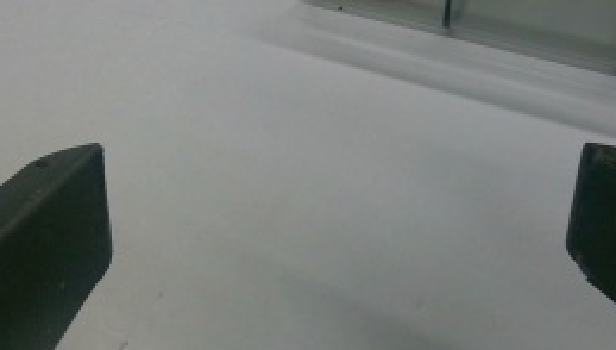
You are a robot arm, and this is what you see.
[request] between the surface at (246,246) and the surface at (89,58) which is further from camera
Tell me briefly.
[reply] Probably the surface at (89,58).
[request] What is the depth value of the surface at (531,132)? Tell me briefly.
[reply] About 17.1 cm.
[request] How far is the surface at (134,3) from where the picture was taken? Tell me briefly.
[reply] About 23.0 cm from the camera.
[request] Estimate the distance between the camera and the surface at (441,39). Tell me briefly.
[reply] Its depth is about 19.4 cm.
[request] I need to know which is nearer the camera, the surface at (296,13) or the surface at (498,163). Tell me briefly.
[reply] The surface at (498,163), by the look of it.
